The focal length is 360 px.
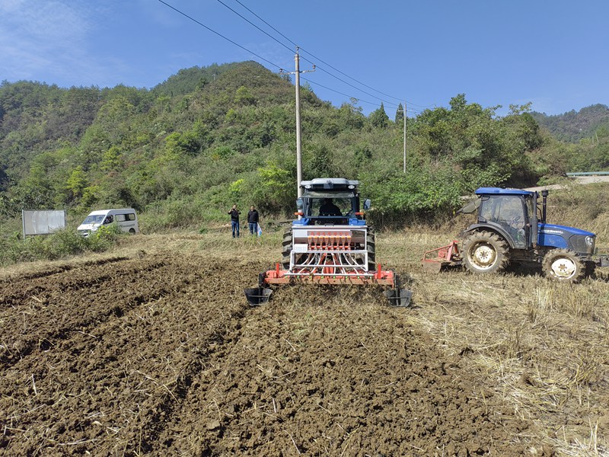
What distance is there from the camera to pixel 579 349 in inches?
158

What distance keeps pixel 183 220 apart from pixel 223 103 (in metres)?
37.6

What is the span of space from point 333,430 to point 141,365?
2.12 metres

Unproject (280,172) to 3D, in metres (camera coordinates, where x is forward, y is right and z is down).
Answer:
(17.81, -1.19, -2.79)

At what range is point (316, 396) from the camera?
3162 millimetres

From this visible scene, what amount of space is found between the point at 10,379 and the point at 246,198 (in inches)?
656

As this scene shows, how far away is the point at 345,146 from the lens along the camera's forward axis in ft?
100

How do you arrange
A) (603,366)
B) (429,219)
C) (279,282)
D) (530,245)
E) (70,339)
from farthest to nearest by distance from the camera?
1. (429,219)
2. (530,245)
3. (279,282)
4. (70,339)
5. (603,366)

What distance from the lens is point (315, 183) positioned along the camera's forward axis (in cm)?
720

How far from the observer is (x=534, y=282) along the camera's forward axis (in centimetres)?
672

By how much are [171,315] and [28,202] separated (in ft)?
86.0

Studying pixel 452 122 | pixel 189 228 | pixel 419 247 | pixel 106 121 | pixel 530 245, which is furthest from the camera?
pixel 106 121

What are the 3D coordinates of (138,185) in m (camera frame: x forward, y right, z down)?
(27.42, -12.76, -3.30)

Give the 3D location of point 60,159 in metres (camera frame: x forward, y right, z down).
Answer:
(52.78, -36.02, -10.17)

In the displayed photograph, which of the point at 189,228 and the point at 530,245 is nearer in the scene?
the point at 530,245

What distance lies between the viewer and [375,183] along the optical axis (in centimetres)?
1598

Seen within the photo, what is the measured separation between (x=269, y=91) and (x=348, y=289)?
56.5 meters

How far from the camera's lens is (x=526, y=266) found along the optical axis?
8.26 meters

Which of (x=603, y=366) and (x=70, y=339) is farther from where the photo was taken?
(x=70, y=339)

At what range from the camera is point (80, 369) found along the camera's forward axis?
3.64m

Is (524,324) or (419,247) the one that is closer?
(524,324)

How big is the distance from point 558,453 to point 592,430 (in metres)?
0.42

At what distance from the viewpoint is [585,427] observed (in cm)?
276
